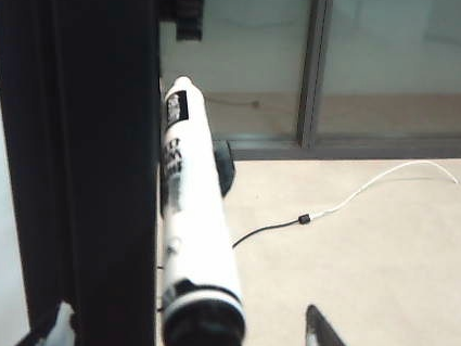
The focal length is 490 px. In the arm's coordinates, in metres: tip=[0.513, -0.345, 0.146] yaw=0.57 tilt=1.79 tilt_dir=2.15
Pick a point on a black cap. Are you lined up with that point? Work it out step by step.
Black cap: pixel (204, 340)
Spot straight below the gripper: (189, 312)
Error right in the image ≈ 0.004 m
Error up in the image ≈ -0.011 m
Image right, in the arm's axes = (cos(yaw), sin(yaw)) = (cos(0.57), sin(0.57)) = (0.842, 0.540)
Image up, in the arm's axes = (-sin(yaw), cos(yaw)) = (-0.540, 0.842)
Move = error right × image right + error up × image up = 0.004 × (0.842, 0.540) + (-0.011) × (-0.540, 0.842) = (0.009, -0.007) m
New position = tip + move = (0.513, -0.345) + (0.009, -0.007) = (0.522, -0.352) m
Distance to move = √(0.009² + (-0.007)²) = 0.011 m
Lined up (within 0.02 m)? 0.011 < 0.02, so yes
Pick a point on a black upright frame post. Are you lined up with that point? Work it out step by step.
Black upright frame post: pixel (87, 111)
Spot straight below the gripper: (189, 312)
Error right in the image ≈ -0.027 m
Error up in the image ≈ 0.027 m
Image right, in the arm's axes = (cos(yaw), sin(yaw)) = (cos(0.57), sin(0.57)) = (0.842, 0.540)
Image up, in the arm's axes = (-sin(yaw), cos(yaw)) = (-0.540, 0.842)
Move = error right × image right + error up × image up = -0.027 × (0.842, 0.540) + 0.027 × (-0.540, 0.842) = (-0.037, 0.008) m
New position = tip + move = (0.513, -0.345) + (-0.037, 0.008) = (0.476, -0.337) m
Distance to move = √((-0.037)² + 0.008²) = 0.038 m
Lined up (within 0.02 m)? 0.038 ≥ 0.02, so no
